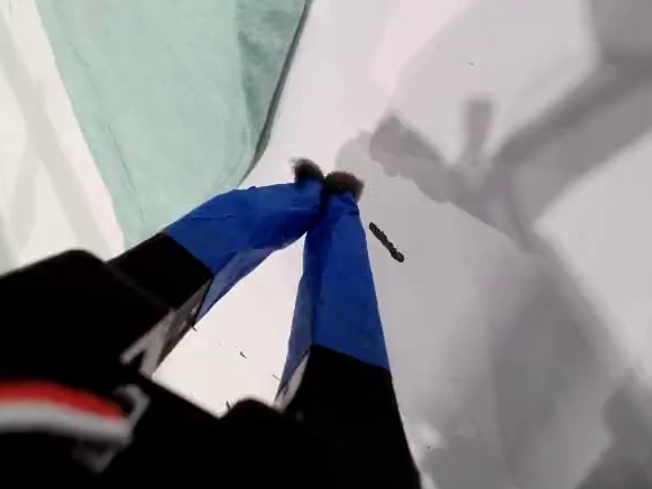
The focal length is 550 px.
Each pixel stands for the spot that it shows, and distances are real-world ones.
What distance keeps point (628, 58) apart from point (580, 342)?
0.07 metres

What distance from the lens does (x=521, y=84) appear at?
13.3 centimetres

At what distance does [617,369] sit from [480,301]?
37mm

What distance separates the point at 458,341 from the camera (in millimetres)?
168

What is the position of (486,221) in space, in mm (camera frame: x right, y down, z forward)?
(44, -6, 151)

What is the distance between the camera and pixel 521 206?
14.3cm

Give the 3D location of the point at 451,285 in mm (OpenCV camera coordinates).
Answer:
(37, 12, 164)

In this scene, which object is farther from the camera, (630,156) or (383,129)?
(383,129)

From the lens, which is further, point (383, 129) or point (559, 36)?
point (383, 129)

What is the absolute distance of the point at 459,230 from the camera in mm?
157

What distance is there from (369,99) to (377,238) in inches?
1.72

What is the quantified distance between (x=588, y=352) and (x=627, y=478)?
0.04 meters

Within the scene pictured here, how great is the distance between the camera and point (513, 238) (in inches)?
5.80

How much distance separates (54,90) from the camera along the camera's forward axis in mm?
304

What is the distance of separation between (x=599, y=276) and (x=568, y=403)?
0.127 ft

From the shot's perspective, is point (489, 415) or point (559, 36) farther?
point (489, 415)

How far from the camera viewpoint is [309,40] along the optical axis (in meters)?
0.17

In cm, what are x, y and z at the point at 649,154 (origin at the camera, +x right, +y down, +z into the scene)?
(7.0, -2.0, 12.1)

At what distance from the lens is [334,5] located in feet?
0.53

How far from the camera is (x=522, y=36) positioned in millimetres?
129
